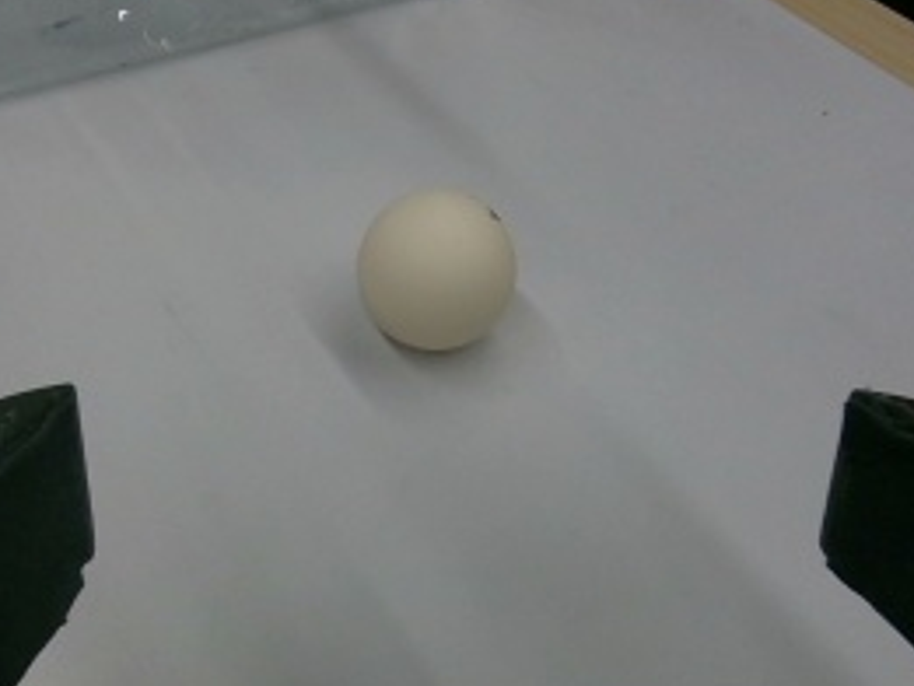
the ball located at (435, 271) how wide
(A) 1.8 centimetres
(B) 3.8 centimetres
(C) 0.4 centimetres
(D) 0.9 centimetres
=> (B)
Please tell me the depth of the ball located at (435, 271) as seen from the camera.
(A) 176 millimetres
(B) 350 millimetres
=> (A)
